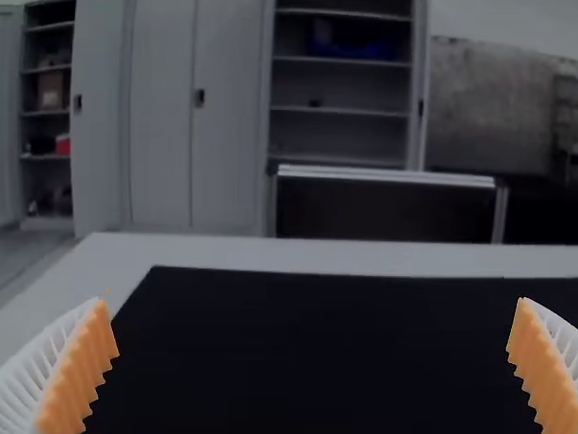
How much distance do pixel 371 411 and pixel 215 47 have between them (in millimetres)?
3246

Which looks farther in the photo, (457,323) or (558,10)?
(558,10)

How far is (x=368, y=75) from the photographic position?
371.8 cm

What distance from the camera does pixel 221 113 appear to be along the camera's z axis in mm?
3489

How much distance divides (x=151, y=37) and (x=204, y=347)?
3234 millimetres

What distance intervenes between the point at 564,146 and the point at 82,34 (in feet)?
12.400

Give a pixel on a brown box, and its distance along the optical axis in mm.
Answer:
(50,92), 3584 mm

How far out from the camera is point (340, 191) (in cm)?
168.6

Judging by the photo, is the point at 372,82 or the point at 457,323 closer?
the point at 457,323

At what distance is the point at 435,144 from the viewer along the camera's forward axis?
4002mm

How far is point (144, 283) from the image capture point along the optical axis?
830mm

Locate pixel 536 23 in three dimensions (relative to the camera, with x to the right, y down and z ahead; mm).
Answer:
(2043, -1643, 3703)

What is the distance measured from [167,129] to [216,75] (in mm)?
509

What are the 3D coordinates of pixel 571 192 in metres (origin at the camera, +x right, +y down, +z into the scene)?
(2.029, -0.190, 3.326)

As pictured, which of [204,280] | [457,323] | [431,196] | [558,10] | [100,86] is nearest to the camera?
[457,323]

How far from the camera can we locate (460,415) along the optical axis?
0.488 meters

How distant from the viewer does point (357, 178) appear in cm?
167.6

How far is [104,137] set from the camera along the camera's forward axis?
11.147 feet

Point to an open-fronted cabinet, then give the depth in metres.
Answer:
(343, 109), 3.605 metres
